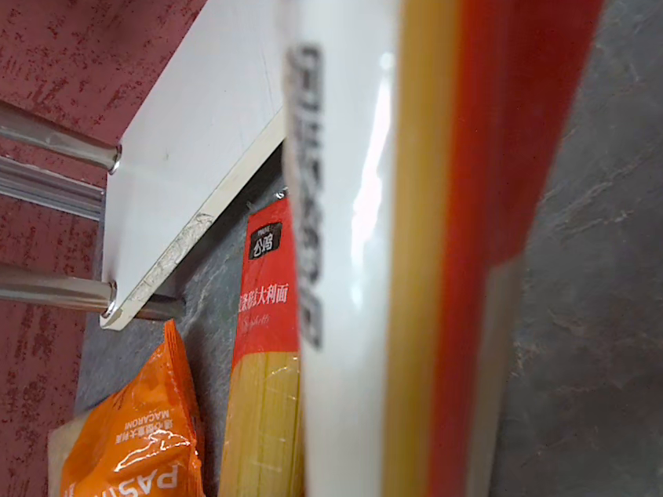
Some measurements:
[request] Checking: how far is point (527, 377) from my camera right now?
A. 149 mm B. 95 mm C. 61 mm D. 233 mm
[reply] D
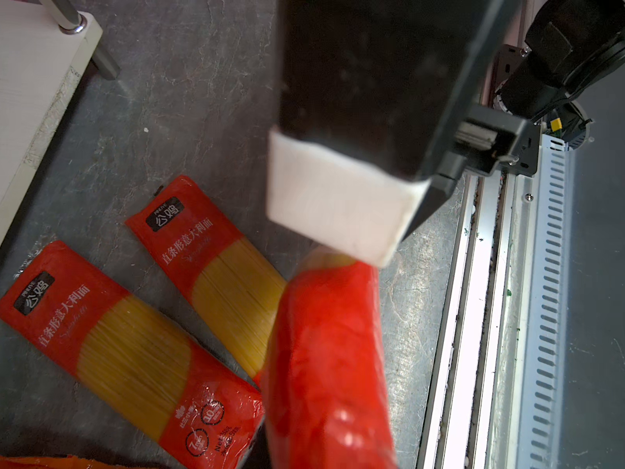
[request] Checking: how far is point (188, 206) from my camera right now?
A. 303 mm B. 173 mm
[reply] A
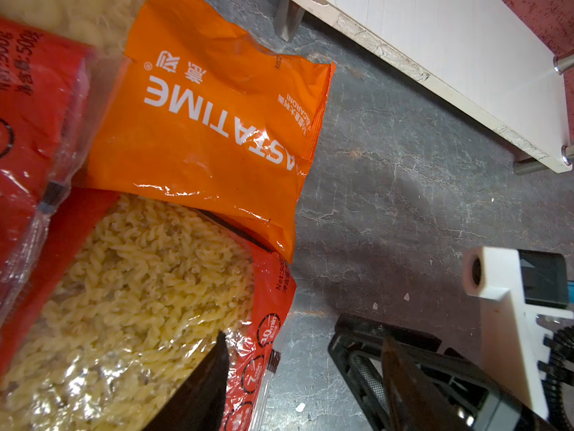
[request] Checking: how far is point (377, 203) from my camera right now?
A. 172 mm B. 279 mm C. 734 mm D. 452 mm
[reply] B
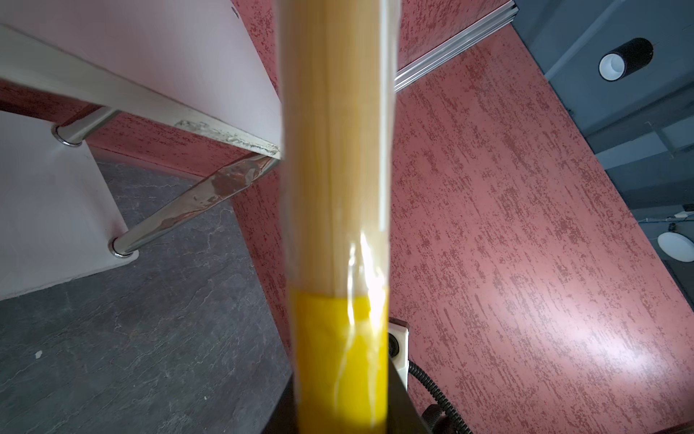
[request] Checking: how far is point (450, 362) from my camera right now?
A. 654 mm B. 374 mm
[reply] A
